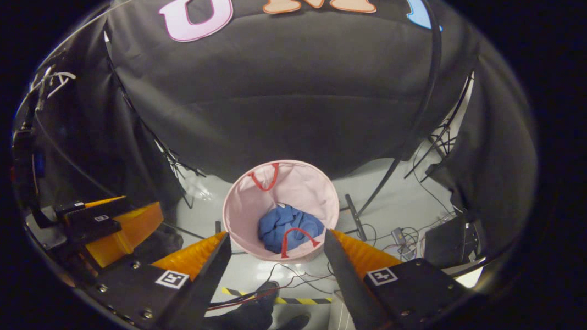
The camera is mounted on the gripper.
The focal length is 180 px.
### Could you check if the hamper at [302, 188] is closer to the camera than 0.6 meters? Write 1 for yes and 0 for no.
0

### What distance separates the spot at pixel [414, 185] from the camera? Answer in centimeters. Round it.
Approx. 102 centimeters.

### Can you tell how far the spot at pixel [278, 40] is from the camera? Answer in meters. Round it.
Approx. 0.40 meters.

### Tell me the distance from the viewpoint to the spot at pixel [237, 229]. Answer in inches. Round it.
Approx. 22 inches.

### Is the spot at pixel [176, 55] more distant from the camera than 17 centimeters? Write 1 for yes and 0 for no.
1

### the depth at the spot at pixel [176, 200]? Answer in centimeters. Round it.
Approx. 102 centimeters.

